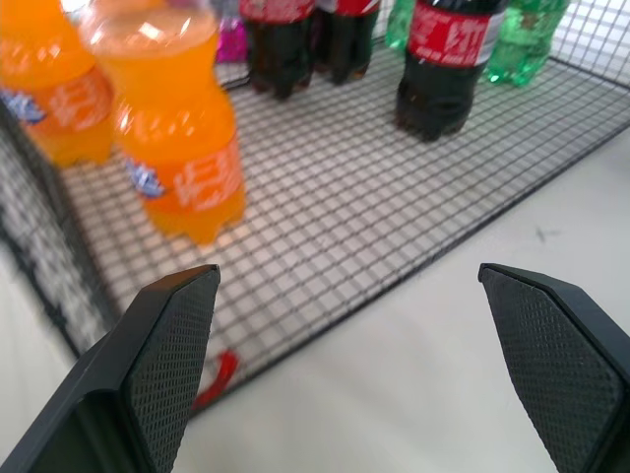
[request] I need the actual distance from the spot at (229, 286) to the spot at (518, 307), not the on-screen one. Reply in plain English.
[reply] Straight-line distance, the spot at (229, 286) to the spot at (518, 307): 16.2 centimeters.
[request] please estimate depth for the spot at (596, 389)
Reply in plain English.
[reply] The spot at (596, 389) appears at a camera distance of 6.2 centimeters.
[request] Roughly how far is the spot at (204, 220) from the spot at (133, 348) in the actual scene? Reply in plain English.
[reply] The distance separating the spot at (204, 220) and the spot at (133, 348) is roughly 16.3 centimeters.
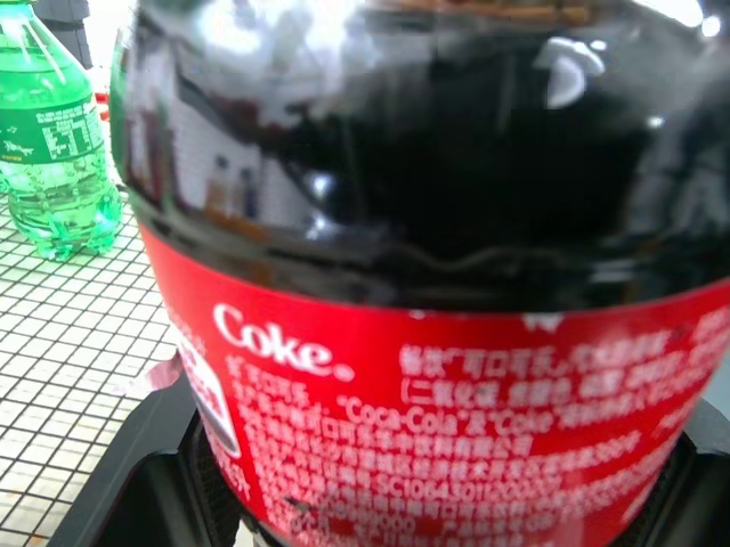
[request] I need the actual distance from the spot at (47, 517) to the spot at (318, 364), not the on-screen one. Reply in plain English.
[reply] Straight-line distance, the spot at (47, 517) to the spot at (318, 364): 19.7 centimeters.
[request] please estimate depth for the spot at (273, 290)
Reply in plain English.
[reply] The spot at (273, 290) appears at a camera distance of 4.2 centimeters.
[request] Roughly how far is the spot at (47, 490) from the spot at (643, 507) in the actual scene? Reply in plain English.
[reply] The distance separating the spot at (47, 490) and the spot at (643, 507) is roughly 21.5 centimeters.
